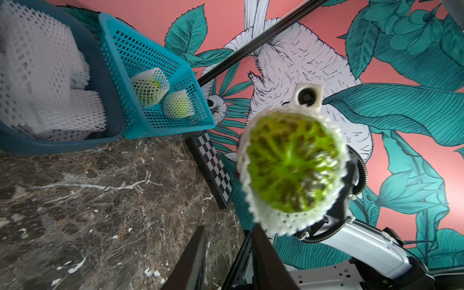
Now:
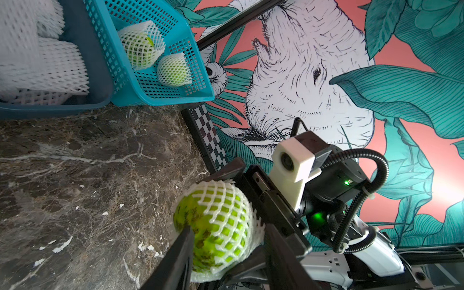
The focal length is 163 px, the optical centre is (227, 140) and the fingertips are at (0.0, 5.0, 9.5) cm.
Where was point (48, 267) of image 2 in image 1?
[63, 287]
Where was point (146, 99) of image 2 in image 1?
[153, 131]
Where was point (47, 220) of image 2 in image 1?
[66, 241]
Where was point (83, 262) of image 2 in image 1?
[94, 284]
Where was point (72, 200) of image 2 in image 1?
[87, 223]
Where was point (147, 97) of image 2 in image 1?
[154, 129]
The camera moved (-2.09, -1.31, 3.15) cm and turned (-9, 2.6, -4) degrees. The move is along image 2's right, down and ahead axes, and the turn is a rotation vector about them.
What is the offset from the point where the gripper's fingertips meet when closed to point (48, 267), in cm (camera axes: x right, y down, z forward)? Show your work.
Same point in image 1: (63, 287)
Lens distortion: small
Corrected for the turn = (63, 287) rotated by (9, -2.6, 4) degrees = (59, 241)
Shift in y = 241 - 267 = -26 px
Pixels from centre = 241 - 140 = 101 px
Depth = (focal length · move down - pixels from centre · move ahead) / shift = (163 · (-1.31) - 101 · 3.15) / (-26) = (-213.53 - 318.15) / (-26) = -531.68 / (-26) = 20.4 cm
Right of the camera ≈ -22.5 cm
Down from the camera ≈ 15.0 cm
Offset = (right, down, depth) - fingertips = (-22.5, 15.0, 20.4) - (0.0, 5.0, 9.5) = (-22.5, 10.0, 10.9) cm
Between the fingers? no
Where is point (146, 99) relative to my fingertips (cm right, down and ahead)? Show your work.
Same point in image 1: (153, 131)
Lens distortion: small
Corrected for the turn = (153, 131) rotated by (9, -2.6, 4) degrees = (144, 99)
Shift in x = 144 - 146 = -2 px, too small to triangulate
Estimated depth ≈ 27.3 cm
Right of the camera ≈ -13.6 cm
Down from the camera ≈ -6.4 cm
Offset = (right, down, depth) - fingertips = (-13.6, -6.4, 27.3) - (0.0, 5.0, 9.5) = (-13.6, -11.4, 17.8) cm
Between the fingers? no
